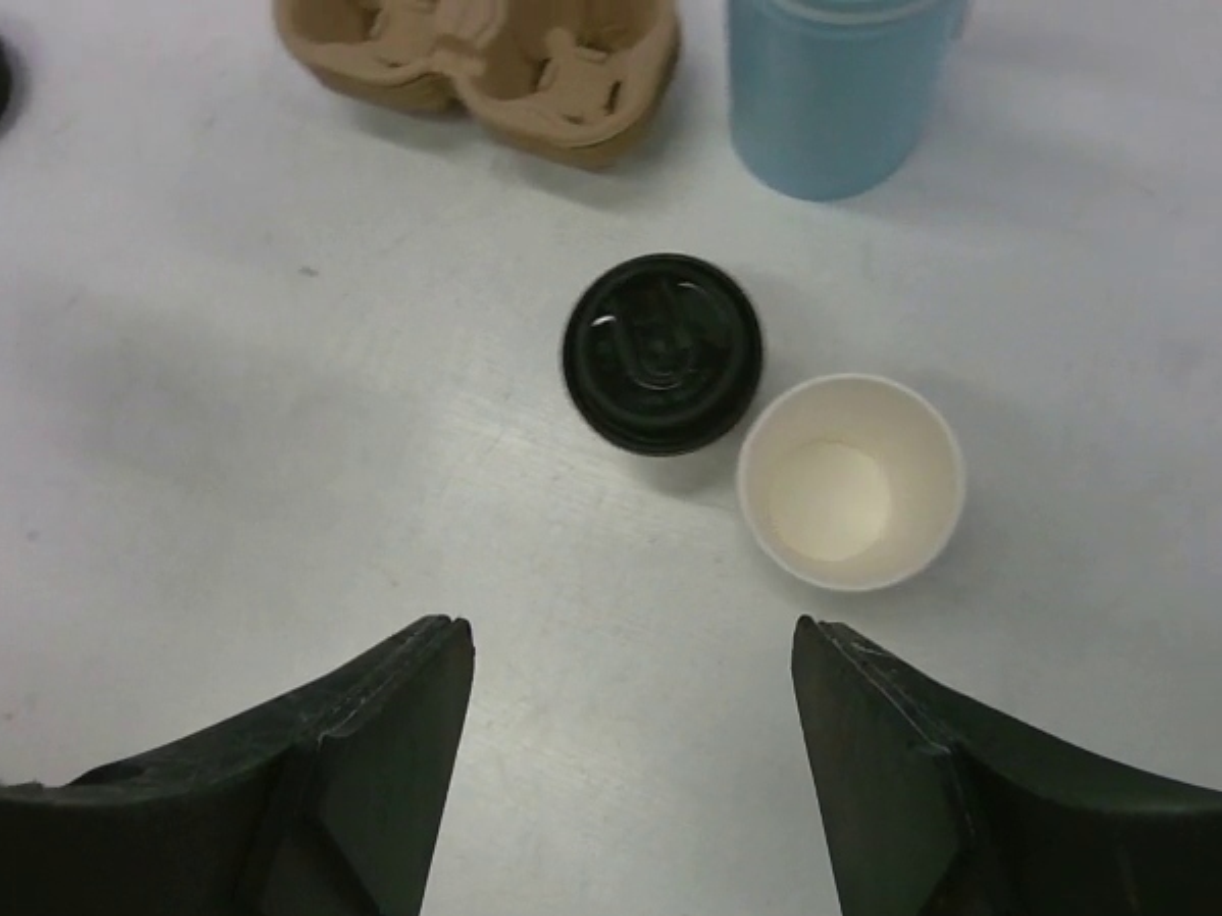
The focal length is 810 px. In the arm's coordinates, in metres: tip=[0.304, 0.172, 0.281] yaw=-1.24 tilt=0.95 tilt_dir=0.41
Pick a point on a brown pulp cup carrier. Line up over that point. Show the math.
Brown pulp cup carrier: pixel (566, 76)
Where the gripper would land: (682, 563)
Offset right in the picture ≈ -0.063 m
Offset up in the picture ≈ 0.267 m
Picture right, in the arm's axes = (cos(yaw), sin(yaw)) = (cos(-1.24), sin(-1.24)) = (0.325, -0.946)
Picture up, in the arm's axes = (-sin(yaw), cos(yaw)) = (0.946, 0.325)
Move = offset right × picture right + offset up × picture up = -0.063 × (0.325, -0.946) + 0.267 × (0.946, 0.325) = (0.232, 0.146) m
Goal = tip + move = (0.304, 0.172) + (0.232, 0.146) = (0.536, 0.318) m
Length of the move = √(0.232² + 0.146²) = 0.274 m
Lined up to begin with (within 0.02 m)? 0.274 ≥ 0.02, so no
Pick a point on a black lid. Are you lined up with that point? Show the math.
Black lid: pixel (662, 341)
Where the gripper would land: (682, 563)
Offset right in the picture ≈ -0.004 m
Offset up in the picture ≈ 0.093 m
Picture right, in the arm's axes = (cos(yaw), sin(yaw)) = (cos(-1.24), sin(-1.24)) = (0.325, -0.946)
Picture up, in the arm's axes = (-sin(yaw), cos(yaw)) = (0.946, 0.325)
Move = offset right × picture right + offset up × picture up = -0.004 × (0.325, -0.946) + 0.093 × (0.946, 0.325) = (0.087, 0.034) m
Goal = tip + move = (0.304, 0.172) + (0.087, 0.034) = (0.391, 0.206) m
Length of the move = √(0.087² + 0.034²) = 0.093 m
Lined up (within 0.02 m)? 0.093 ≥ 0.02, so no
